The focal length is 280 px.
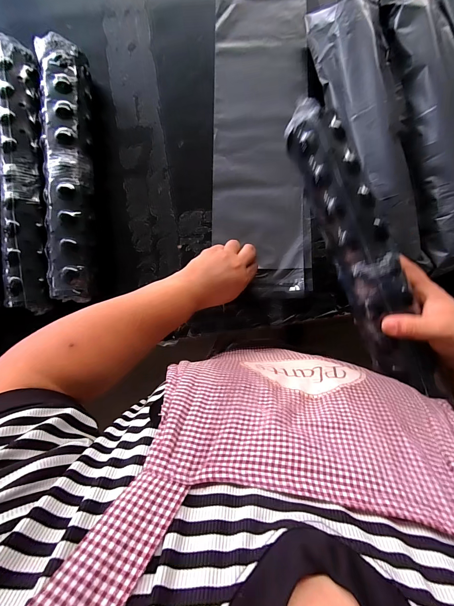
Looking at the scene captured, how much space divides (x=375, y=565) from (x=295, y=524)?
0.044 m

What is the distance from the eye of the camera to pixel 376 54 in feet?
1.334

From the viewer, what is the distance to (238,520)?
0.168 m

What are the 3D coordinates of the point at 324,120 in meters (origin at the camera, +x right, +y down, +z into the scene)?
(0.112, -0.210, 0.328)

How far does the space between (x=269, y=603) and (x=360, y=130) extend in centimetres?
52.7

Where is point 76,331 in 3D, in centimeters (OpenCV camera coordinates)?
(-15.8, 2.9, 29.8)

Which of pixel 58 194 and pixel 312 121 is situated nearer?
pixel 312 121

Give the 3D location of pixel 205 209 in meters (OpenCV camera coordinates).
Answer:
(-0.037, -0.159, 0.485)

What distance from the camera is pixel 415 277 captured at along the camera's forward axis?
353 mm

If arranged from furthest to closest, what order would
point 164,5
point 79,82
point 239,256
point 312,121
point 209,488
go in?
point 164,5 → point 79,82 → point 239,256 → point 312,121 → point 209,488

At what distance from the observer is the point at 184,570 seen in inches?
5.79

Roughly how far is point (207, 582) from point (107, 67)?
0.688m

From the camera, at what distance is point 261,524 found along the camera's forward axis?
166mm

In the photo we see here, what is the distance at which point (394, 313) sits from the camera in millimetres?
333

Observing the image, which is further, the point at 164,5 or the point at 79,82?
the point at 164,5

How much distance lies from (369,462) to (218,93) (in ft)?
1.862

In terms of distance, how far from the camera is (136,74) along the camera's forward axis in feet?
1.643

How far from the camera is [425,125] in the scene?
42.2 cm

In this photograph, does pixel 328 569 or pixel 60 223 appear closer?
pixel 328 569

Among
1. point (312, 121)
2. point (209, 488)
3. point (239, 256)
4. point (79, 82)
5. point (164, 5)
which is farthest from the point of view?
point (164, 5)

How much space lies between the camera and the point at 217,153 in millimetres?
488

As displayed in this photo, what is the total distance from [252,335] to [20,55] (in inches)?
35.88

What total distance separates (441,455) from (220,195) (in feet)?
1.434
